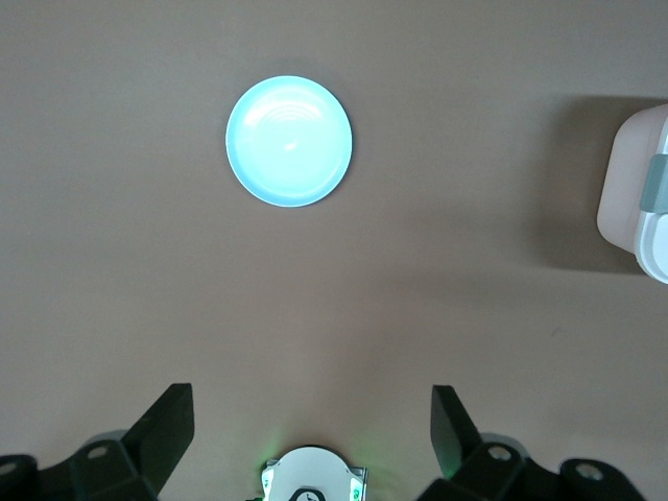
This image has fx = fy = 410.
Query: Find the distance between the spot at pixel (256,337) and the camera. (Unit: centimeters) Leave out the unit.
Result: 69.2
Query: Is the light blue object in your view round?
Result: Yes, the light blue object is round.
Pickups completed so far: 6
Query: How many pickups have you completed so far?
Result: I have completed 6 pickups so far.
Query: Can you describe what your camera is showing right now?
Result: I'm looking at a plain grey-brown surface with a round, light blue dish-like object on it. A pale container with a blue-grey clip is partly in view at the right edge. Along the bottom are two dark gripper fingers and a white rounded device with greenish lights between them.
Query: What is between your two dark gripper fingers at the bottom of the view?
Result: A white rounded device with greenish lights
